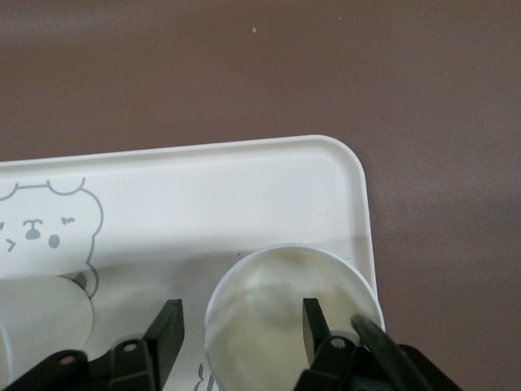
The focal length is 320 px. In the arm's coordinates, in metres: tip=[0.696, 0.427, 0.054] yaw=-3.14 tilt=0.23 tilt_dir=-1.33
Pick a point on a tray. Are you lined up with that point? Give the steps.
Tray: at (152, 224)
Spot straight below the gripper: (248, 297)
Error right in the image ≈ -0.069 m
Error up in the image ≈ 0.047 m
Image right, in the arm's axes = (cos(yaw), sin(yaw)) = (cos(-3.14), sin(-3.14)) = (-1.000, -0.002)
Image up, in the arm's axes = (-sin(yaw), cos(yaw)) = (0.002, -1.000)
Move = error right * image right + error up * image up = -0.069 * (-1.000, -0.002) + 0.047 * (0.002, -1.000) = (0.069, -0.047) m
Goal = tip + move = (0.696, 0.427) + (0.069, -0.047) = (0.765, 0.380) m
Length of the move = sqrt(0.069^2 + (-0.047)^2) = 0.083 m
Lined up (within 0.02 m)? 0.083 >= 0.02, so no
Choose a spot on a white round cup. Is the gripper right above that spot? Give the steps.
White round cup: at (254, 338)
Spot straight below the gripper: (248, 297)
Error right in the image ≈ 0.004 m
Error up in the image ≈ -0.023 m
Image right, in the arm's axes = (cos(yaw), sin(yaw)) = (cos(-3.14), sin(-3.14)) = (-1.000, -0.002)
Image up, in the arm's axes = (-sin(yaw), cos(yaw)) = (0.002, -1.000)
Move = error right * image right + error up * image up = 0.004 * (-1.000, -0.002) + (-0.023) * (0.002, -1.000) = (-0.004, 0.023) m
Goal = tip + move = (0.696, 0.427) + (-0.004, 0.023) = (0.692, 0.450) m
Length of the move = sqrt((-0.004)^2 + 0.023^2) = 0.023 m
Lined up (within 0.02 m)? 0.023 >= 0.02, so no
